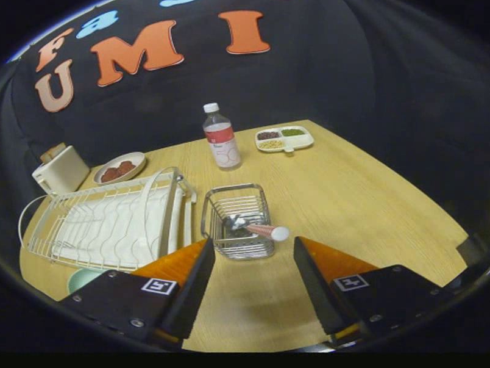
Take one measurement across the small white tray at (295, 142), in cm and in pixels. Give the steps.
Physical size: about 16.3 cm
Edges: (255, 142), (312, 136)
Apparent size = sqrt((312 - 255)^2 + (142 - 136)^2) = 57 px
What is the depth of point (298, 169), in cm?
43.8
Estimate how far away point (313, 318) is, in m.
0.17
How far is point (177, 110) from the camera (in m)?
0.70
